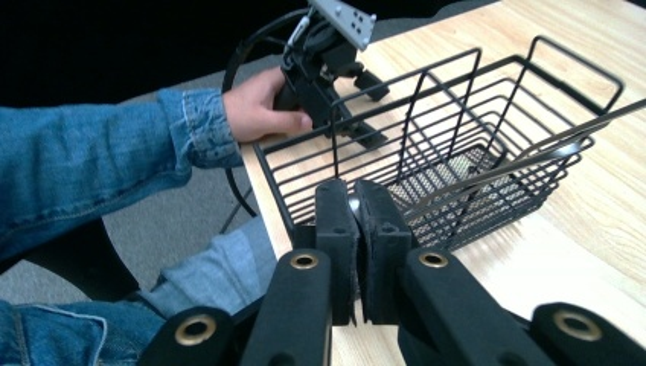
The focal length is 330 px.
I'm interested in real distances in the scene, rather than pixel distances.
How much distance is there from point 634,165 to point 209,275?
1.429 feet

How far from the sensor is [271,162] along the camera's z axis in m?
0.372

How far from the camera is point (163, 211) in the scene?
46.55 inches

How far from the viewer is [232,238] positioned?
376 millimetres

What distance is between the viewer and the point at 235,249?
36.2cm

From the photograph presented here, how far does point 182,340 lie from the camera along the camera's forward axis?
2.08 inches

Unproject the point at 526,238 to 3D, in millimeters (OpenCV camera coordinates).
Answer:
(178, 49, 287)

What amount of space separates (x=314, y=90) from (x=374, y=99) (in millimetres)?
121

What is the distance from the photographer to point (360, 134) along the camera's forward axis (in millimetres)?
344

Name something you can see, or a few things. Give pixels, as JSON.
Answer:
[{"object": "basket", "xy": [448, 98]}]

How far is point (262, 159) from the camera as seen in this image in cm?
20.0

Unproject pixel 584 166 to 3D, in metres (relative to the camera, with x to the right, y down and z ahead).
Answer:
(0.257, -0.015, 0.323)

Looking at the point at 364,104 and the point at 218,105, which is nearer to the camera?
the point at 218,105

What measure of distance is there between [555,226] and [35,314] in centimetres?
44.2

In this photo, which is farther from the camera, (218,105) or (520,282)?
(218,105)

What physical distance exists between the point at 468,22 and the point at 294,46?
1.069 feet

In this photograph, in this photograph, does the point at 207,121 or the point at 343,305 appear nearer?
the point at 343,305

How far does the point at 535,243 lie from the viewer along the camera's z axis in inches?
11.15
